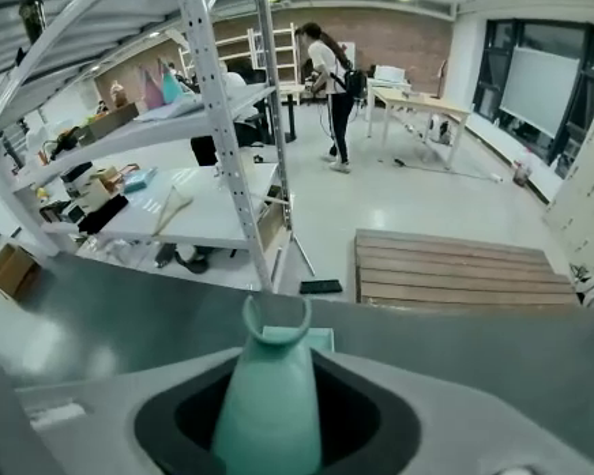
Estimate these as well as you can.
slatted wooden pallet pixel = (465, 268)
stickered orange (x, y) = No stickered orange in view.
